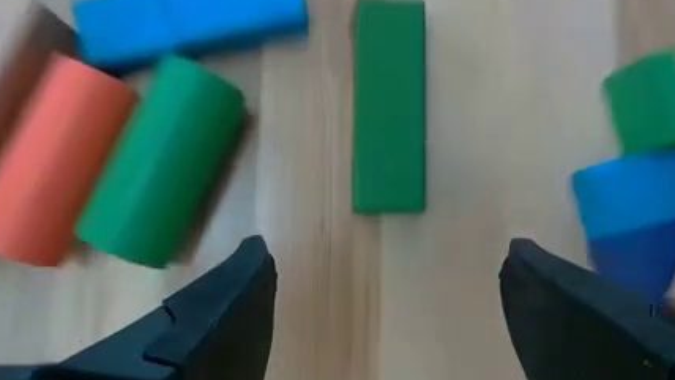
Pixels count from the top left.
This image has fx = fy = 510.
the green bar seen at (x=388, y=164) depth along approach from fingertips: 2.5 inches
the long green block seen at (x=179, y=141) left-right relation to gripper: left
forward distance from fingertips along the approach axis to the long green block seen at (x=179, y=141): 1.9 inches
hand lateral shift for the green bar seen at (x=388, y=164): right: 0.2 inches
